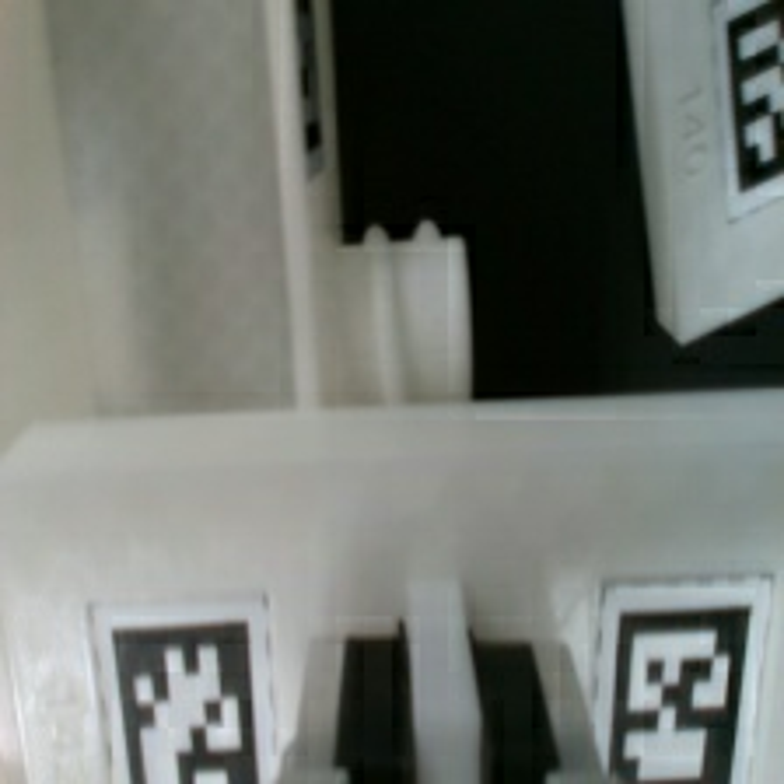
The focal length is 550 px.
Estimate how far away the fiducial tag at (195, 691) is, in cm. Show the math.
Physical size ≈ 2.2 cm
Edge pixels: (106, 695), (267, 689)
Size in the image = √((267 − 106)² + (695 − 689)²) = 161 px
Depth = focal length × physical size / size in the image = 550 × 2.2 / 161 = 7.5 cm
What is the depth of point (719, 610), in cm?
7.5
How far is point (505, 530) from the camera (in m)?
0.073
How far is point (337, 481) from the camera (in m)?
0.072
